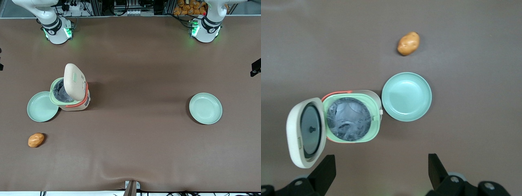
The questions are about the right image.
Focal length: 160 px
Determine if the end effector, advanced 0.13 metres along its pointing direction, would still be short of the cooker at (348, 118). Reply YES or NO.
YES.

teleop check: sideways distance from claw to the cooker at (348, 118), in metres? Reply in plain English.
The sideways correction needed to align the end effector with the cooker at (348, 118) is 0.13 metres left.

